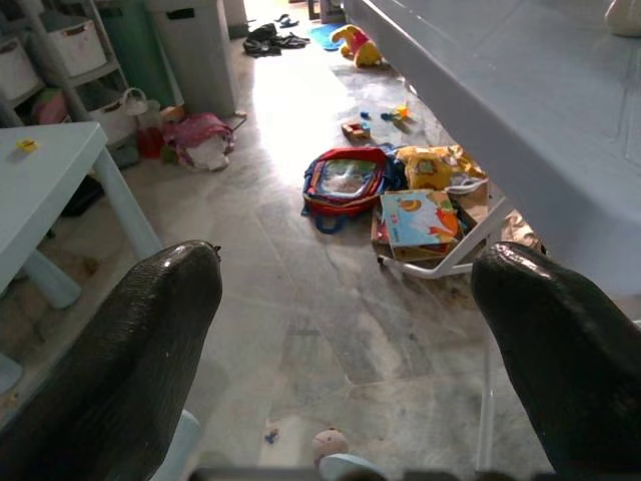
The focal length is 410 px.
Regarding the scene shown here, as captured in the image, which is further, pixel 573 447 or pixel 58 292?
pixel 58 292

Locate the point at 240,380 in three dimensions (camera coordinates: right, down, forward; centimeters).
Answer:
(-18.0, 30.6, 89.1)

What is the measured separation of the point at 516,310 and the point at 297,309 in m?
0.942

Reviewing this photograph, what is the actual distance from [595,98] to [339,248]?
2.961ft

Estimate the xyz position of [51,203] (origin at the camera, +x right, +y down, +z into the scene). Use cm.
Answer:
(-49.6, -6.7, 74.0)

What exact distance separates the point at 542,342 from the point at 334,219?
116.2 centimetres

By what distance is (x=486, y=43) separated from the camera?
0.362m

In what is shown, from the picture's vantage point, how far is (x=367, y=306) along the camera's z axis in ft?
3.269

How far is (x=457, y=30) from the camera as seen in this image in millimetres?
397

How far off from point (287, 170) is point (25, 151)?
0.772m

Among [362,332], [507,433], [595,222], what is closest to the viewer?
[595,222]

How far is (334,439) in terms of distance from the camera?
77.3 centimetres

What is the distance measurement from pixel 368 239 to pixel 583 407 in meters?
1.103

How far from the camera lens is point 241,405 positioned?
0.853 meters

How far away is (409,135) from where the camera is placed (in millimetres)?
1558

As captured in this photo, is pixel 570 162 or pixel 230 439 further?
pixel 230 439

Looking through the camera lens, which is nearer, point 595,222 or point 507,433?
point 595,222

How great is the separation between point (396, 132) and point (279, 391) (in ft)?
3.569

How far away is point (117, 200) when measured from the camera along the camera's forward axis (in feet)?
3.246

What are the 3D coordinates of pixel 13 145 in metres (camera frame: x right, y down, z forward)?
(-0.674, -0.206, 0.881)

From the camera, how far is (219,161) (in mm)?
1477

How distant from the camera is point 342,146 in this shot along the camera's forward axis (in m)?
1.528

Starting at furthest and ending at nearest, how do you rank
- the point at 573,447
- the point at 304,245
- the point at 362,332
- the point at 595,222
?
the point at 304,245
the point at 362,332
the point at 595,222
the point at 573,447
